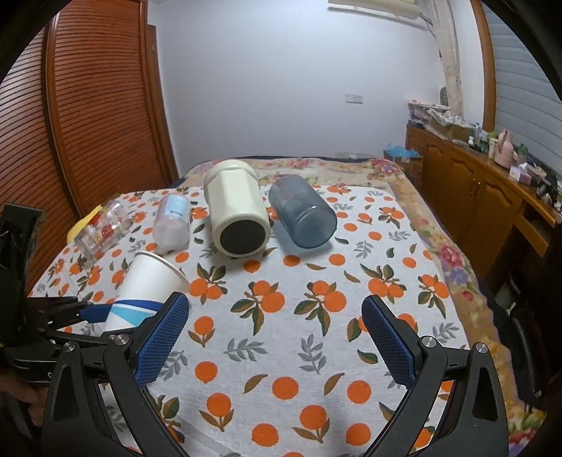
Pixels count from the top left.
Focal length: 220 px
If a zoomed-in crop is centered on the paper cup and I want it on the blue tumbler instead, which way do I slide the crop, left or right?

right

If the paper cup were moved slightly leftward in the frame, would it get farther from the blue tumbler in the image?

yes

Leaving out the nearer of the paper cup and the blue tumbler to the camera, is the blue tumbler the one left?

yes

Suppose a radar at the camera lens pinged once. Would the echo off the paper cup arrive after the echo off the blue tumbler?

no

